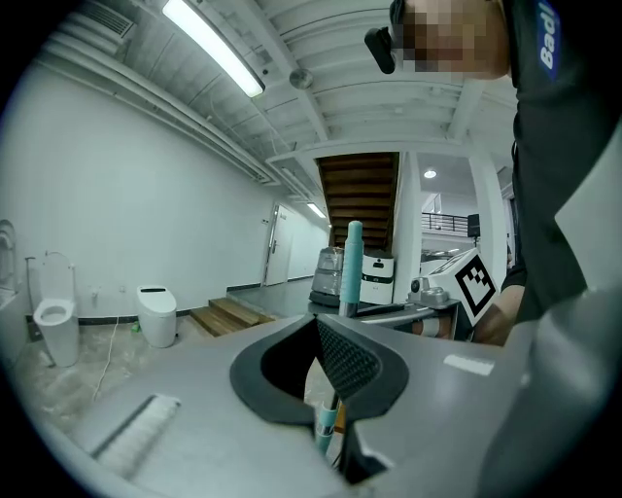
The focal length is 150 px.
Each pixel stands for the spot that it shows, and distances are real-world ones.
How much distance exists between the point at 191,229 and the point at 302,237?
10.771 ft

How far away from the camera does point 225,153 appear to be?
1.823 metres

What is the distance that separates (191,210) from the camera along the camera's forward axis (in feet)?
5.373

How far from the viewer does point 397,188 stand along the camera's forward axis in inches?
91.22

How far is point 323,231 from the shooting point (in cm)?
505.5

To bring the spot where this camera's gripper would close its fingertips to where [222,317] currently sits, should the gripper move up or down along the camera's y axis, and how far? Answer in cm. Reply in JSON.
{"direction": "down", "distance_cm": 99.3}

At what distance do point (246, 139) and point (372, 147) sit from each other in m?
1.909

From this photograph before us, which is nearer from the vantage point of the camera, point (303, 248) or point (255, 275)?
point (255, 275)

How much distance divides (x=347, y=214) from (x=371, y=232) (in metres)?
0.703

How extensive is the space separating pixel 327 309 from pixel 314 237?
3.311 m

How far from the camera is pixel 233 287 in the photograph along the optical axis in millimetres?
2408

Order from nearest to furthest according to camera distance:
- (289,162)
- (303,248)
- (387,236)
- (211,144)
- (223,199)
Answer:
(211,144), (223,199), (289,162), (387,236), (303,248)

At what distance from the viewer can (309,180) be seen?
3002mm

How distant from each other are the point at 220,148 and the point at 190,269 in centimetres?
179.9

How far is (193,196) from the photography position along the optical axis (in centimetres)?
163.5

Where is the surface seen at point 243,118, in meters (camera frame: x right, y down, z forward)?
(-0.945, -1.678, 1.512)

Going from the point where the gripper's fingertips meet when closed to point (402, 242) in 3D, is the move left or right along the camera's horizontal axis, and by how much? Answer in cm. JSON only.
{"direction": "right", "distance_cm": 128.6}

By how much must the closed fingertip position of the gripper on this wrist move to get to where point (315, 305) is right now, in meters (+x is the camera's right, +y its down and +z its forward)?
(0.027, 1.044, 2.281)

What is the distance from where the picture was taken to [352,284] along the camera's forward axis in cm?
15.9

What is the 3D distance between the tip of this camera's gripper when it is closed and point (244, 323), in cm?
200.6

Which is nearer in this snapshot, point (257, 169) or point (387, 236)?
point (257, 169)

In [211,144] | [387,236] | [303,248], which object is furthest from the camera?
[303,248]

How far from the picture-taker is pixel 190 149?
1.425 meters

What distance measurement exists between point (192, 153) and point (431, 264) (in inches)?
135.10

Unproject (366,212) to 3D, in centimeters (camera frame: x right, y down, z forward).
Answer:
(102.6, -56.9, 268.4)

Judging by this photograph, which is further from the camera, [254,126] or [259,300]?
[259,300]

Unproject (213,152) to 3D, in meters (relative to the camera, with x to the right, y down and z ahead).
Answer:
(-1.521, -1.369, 1.762)
